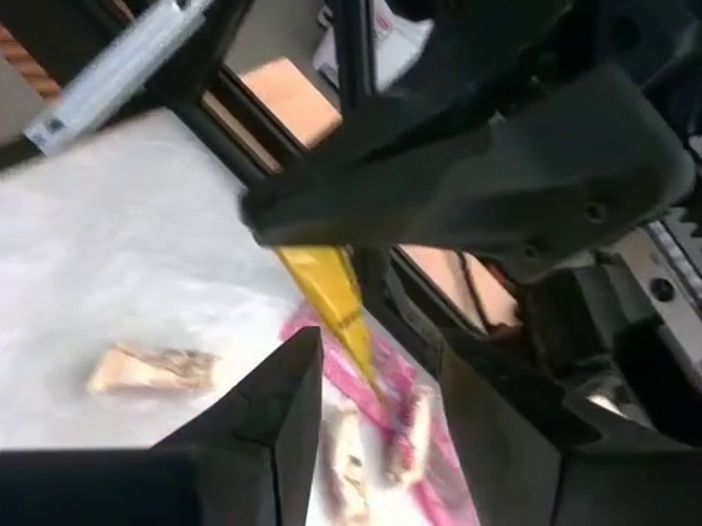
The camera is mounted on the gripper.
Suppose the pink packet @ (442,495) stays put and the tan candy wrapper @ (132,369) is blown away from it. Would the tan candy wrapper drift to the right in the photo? no
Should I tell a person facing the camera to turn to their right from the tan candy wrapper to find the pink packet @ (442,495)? no
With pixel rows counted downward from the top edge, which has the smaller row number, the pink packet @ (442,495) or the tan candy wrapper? the tan candy wrapper
